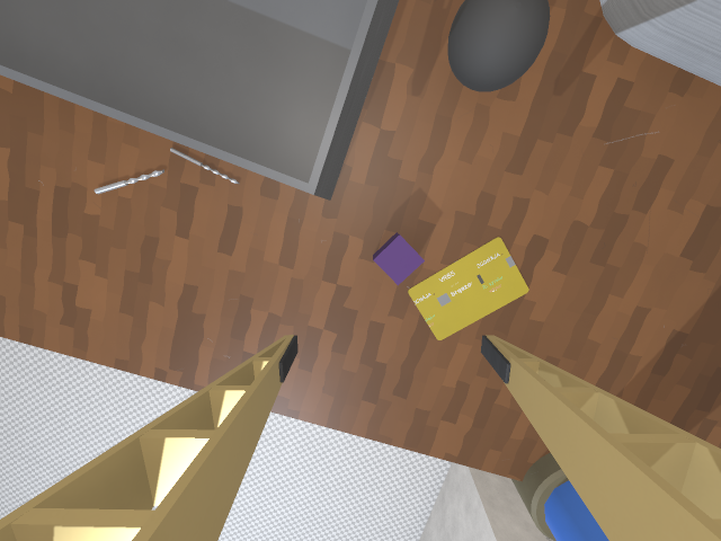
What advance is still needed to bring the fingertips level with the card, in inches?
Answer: 4.2 inches
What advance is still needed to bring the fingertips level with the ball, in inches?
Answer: 2.3 inches
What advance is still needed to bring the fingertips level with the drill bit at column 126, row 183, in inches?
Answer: 4.3 inches
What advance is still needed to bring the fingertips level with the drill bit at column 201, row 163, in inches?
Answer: 4.3 inches
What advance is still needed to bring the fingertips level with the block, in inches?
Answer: 3.2 inches
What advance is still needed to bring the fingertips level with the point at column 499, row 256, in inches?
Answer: 4.2 inches
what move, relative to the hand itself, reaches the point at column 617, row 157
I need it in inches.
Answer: Right 7.0 inches, up 3.9 inches, forward 4.2 inches
